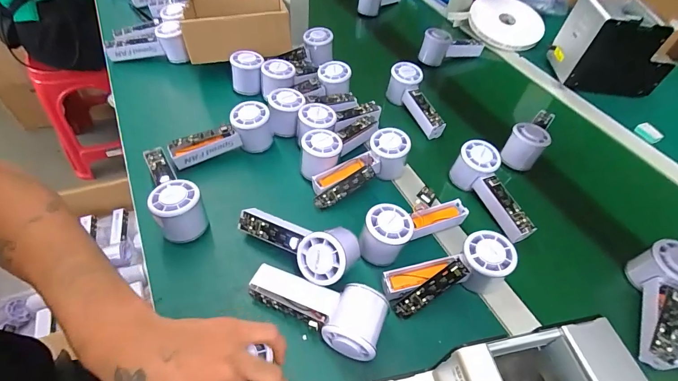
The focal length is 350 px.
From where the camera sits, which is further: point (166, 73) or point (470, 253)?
point (166, 73)

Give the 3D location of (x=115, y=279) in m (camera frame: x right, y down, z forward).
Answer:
(-0.191, 0.076, 0.302)

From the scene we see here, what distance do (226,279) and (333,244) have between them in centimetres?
14.6

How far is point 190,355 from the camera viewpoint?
0.866ft

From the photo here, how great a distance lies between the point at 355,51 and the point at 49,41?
0.98 m

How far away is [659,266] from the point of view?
42.8 cm

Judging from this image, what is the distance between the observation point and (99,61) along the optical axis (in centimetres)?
117.5

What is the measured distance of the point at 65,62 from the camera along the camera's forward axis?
118.9 centimetres

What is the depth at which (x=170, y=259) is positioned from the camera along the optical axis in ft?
1.43

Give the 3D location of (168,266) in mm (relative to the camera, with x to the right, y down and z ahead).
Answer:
(-208, 93, 429)

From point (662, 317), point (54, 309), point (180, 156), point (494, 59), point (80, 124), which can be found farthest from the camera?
point (80, 124)

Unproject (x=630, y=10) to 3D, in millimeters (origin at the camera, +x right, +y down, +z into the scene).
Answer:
(580, -357, 700)

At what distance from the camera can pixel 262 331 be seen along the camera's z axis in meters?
0.30

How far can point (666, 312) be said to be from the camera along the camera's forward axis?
0.39m

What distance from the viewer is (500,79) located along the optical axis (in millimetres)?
854

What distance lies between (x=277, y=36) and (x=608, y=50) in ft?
2.08

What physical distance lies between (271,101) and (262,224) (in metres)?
0.22

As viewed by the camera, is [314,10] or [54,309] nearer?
[54,309]

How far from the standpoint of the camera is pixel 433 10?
3.228 feet

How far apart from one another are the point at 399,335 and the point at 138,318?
259mm

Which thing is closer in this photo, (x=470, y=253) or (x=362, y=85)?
(x=470, y=253)

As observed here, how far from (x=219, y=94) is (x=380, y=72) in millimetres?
563

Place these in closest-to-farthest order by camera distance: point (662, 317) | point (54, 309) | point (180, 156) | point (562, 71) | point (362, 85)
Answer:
point (54, 309) < point (662, 317) < point (180, 156) < point (562, 71) < point (362, 85)
